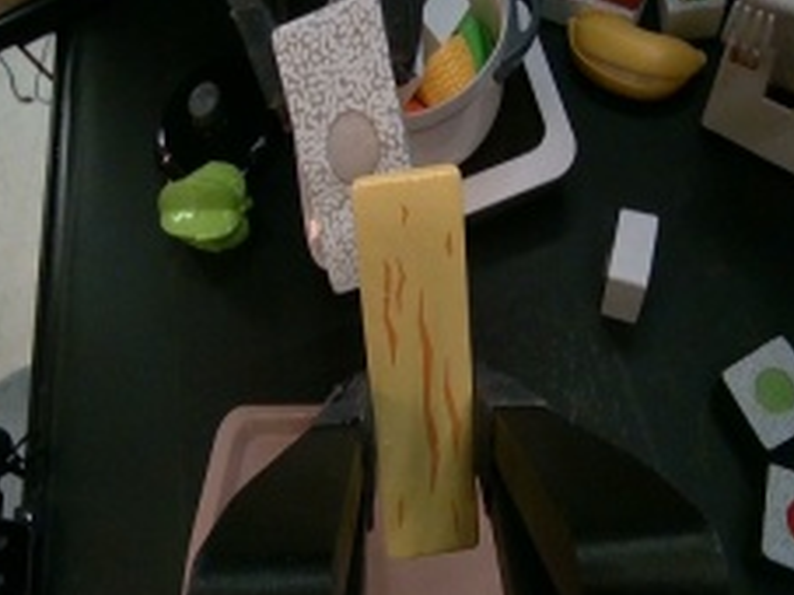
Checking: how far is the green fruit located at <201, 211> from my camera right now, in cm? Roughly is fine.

approx. 35 centimeters

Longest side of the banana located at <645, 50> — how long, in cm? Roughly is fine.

approx. 7 centimeters

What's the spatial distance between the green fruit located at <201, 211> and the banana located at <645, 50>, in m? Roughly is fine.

approx. 0.28 meters

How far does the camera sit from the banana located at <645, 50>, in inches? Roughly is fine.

approx. 12 inches

